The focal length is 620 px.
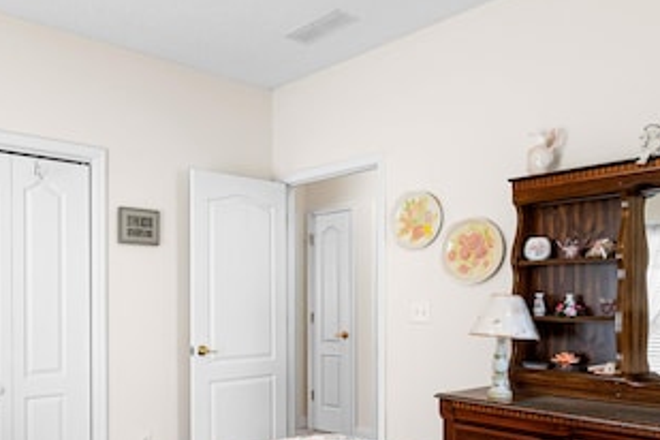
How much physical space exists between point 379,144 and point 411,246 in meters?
0.68

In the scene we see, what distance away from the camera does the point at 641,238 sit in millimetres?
2901

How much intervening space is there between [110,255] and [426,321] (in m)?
1.86

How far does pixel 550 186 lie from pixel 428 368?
1143 millimetres

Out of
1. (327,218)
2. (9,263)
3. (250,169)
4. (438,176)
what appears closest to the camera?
(9,263)

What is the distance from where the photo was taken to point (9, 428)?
9.79ft

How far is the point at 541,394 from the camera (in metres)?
2.99

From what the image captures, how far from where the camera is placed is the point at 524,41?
135 inches

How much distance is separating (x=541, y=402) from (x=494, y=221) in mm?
979

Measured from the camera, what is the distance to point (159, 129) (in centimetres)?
391

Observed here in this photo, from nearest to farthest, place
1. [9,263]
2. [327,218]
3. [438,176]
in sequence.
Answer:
[9,263] → [438,176] → [327,218]

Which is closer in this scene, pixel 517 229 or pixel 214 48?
pixel 517 229

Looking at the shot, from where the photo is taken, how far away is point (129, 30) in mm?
3542

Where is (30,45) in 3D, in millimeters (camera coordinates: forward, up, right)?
(3339, 963, -1660)

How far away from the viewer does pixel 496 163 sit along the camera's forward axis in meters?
3.45

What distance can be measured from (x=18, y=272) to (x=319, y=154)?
82.5 inches

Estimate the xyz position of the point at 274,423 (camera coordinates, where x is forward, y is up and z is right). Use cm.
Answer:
(415, -142, -39)

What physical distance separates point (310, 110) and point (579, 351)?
7.53 feet

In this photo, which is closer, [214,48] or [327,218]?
[214,48]

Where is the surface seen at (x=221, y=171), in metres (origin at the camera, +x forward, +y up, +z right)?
(4.24, 0.32, -0.76)

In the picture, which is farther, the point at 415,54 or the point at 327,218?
the point at 327,218

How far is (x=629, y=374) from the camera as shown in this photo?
9.08 ft

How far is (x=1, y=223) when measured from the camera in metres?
3.11
